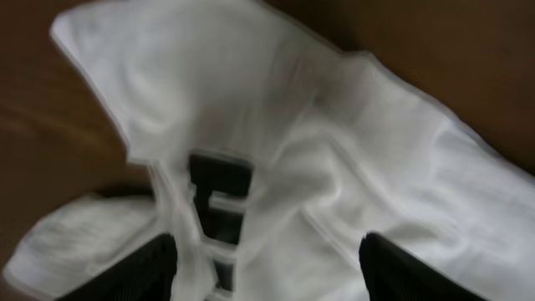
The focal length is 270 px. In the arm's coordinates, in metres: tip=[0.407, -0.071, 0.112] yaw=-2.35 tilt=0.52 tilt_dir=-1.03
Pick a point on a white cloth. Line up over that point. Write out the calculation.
White cloth: pixel (212, 79)
Where the gripper would land: (246, 201)
Error right in the image ≈ -0.028 m
Error up in the image ≈ 0.094 m
Image right, in the arm's axes = (cos(yaw), sin(yaw)) = (cos(-2.35), sin(-2.35)) = (-0.703, -0.711)
Image up, in the arm's axes = (-sin(yaw), cos(yaw)) = (0.711, -0.703)
Move = error right × image right + error up × image up = -0.028 × (-0.703, -0.711) + 0.094 × (0.711, -0.703) = (0.087, -0.046) m
Goal = tip + move = (0.407, -0.071) + (0.087, -0.046) = (0.494, -0.117) m
Distance to move = √(0.087² + (-0.046)²) = 0.098 m
Lined up before moving (within 0.02 m)? 0.098 ≥ 0.02, so no
